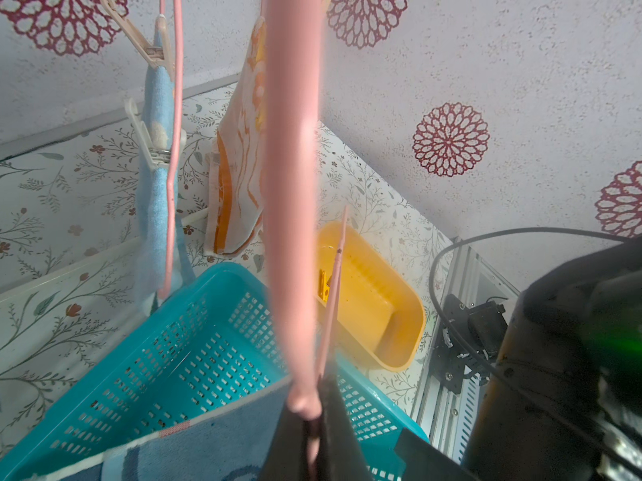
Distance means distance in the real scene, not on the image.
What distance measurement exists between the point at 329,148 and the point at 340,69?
0.661 feet

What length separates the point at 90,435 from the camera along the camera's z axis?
264 millimetres

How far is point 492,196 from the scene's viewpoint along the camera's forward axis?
0.69 meters

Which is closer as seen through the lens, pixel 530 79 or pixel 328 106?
pixel 530 79

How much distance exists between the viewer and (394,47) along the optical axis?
62.4 cm

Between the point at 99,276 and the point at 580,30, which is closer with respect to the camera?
the point at 99,276

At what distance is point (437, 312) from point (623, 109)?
49.2cm

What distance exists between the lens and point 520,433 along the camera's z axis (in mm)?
130

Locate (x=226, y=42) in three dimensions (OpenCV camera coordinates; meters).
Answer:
(-0.226, -0.448, 0.643)

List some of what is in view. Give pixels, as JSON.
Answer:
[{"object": "yellow clothespin", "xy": [322, 283]}]

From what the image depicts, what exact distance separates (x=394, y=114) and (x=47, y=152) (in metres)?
0.70

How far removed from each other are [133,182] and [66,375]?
267mm

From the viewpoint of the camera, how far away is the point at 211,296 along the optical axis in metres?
0.34

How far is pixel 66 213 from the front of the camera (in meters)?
0.37

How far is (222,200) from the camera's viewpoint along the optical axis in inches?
18.38

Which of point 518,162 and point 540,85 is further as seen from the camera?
point 518,162

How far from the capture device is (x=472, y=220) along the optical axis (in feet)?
2.45

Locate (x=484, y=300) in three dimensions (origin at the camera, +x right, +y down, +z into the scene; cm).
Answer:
(41.8, 14.4, 68.9)
